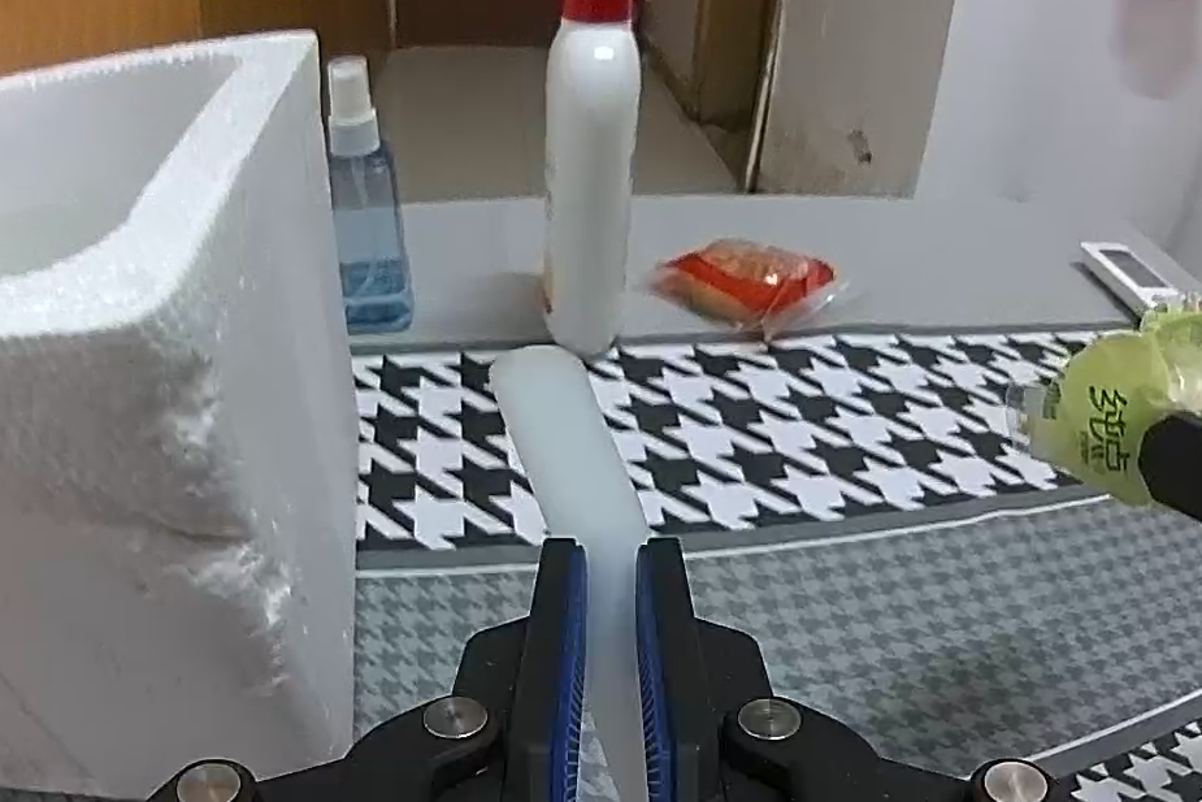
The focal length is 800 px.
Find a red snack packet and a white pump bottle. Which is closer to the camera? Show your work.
Red snack packet: at (753, 284), depth ≈ 38.7 cm
White pump bottle: at (590, 180), depth ≈ 31.8 cm
Depths: 31.8 < 38.7
Answer: white pump bottle
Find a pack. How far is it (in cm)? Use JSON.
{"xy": [1155, 407], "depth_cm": 13.2}
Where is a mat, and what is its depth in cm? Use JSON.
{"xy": [863, 439], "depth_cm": 33.0}
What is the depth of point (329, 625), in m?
0.192
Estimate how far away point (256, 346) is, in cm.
14.6
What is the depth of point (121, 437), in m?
0.104
